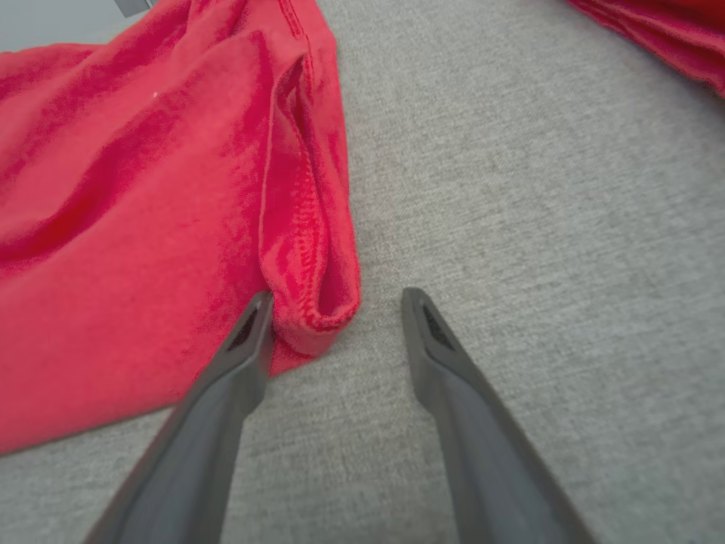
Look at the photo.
Prompt: Tell me the distance from the viewpoint to the spot at (698, 197). Round it.
Response: approximately 11 centimetres

Prompt: Estimate how far from the lens the spot at (304, 461) is. Round it.
Response: approximately 9 centimetres

Prompt: Out of the spot at (580, 38) and the spot at (35, 310), which is closer in?
Response: the spot at (35, 310)

Prompt: Camera distance of the spot at (406, 124)? Round it.
Response: approximately 13 centimetres

Prompt: Range to the spot at (648, 398)? Round it.
Response: approximately 9 centimetres

Prompt: Is the gap between the camera and the spot at (156, 335) smaller than 4 centimetres?
Response: no

